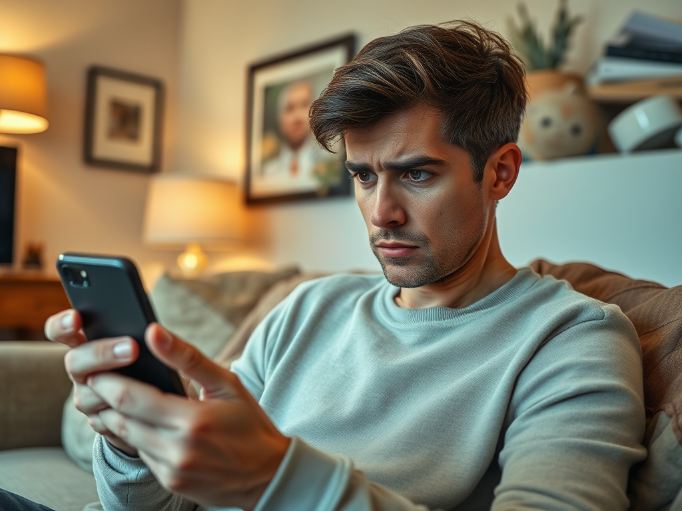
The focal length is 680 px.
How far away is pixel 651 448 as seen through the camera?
806mm

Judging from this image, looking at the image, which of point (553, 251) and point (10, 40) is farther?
point (10, 40)

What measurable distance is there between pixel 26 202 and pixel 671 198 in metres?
2.85

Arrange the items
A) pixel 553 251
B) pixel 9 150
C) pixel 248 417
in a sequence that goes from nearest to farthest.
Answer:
pixel 248 417 → pixel 553 251 → pixel 9 150

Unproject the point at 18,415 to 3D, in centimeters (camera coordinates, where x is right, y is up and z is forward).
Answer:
(-80, -40, 170)

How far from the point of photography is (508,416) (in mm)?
860

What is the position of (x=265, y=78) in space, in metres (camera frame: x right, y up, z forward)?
(-0.36, 0.85, 3.25)

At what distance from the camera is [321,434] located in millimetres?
948

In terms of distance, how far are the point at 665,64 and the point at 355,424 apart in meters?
1.34

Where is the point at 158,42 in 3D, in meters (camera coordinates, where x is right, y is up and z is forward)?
(-1.01, 1.18, 3.78)

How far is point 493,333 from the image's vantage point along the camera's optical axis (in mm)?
954

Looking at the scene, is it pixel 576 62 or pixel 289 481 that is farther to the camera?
pixel 576 62

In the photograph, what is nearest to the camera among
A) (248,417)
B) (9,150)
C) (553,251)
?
(248,417)

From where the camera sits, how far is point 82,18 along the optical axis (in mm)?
3488

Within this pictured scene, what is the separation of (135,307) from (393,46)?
59cm

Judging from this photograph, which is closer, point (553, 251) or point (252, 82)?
point (553, 251)

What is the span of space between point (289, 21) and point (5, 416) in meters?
2.19

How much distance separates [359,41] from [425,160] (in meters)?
1.98

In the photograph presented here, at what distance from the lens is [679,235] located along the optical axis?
1.63 m

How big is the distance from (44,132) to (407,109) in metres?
2.87

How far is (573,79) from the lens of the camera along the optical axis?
1976 millimetres

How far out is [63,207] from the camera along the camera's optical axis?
3.41 metres

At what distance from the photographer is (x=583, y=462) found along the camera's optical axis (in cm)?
72
